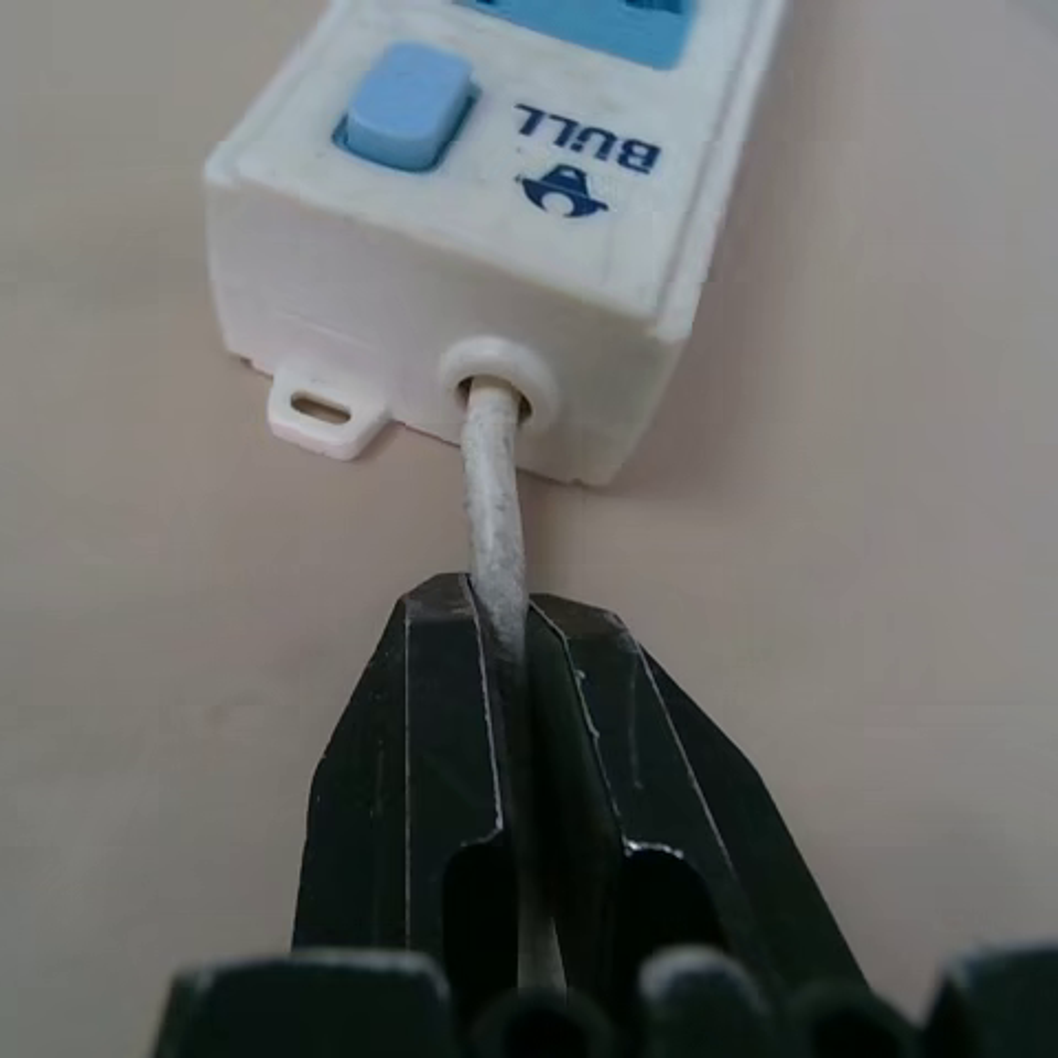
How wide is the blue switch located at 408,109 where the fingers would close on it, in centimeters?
1.4 centimeters

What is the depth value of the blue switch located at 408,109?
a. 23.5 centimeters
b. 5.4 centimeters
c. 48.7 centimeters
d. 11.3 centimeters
d

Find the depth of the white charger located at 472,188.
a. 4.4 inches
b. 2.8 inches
a

